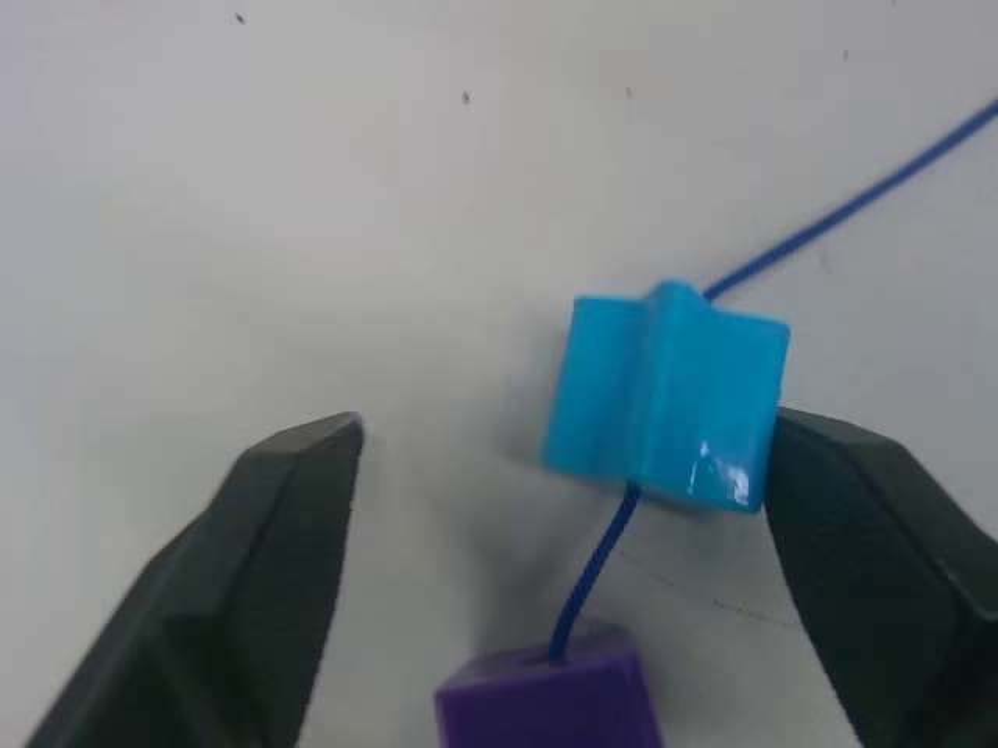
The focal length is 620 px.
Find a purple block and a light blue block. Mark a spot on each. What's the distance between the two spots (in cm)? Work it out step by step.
Purple block: pixel (543, 698), depth: about 8.2 cm
Light blue block: pixel (666, 398), depth: about 8.5 cm
Gap in the image plane: about 4.4 cm
Depth gap = 8.5 - 8.2 = 0.3 cm
Distance = sqrt(gap in the image plane^2 + depth gap^2) = sqrt(4.4^2 + 0.3^2) = 4.4 cm
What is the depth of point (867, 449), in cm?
7.3
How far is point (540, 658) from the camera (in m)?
0.090
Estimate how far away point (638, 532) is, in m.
0.102
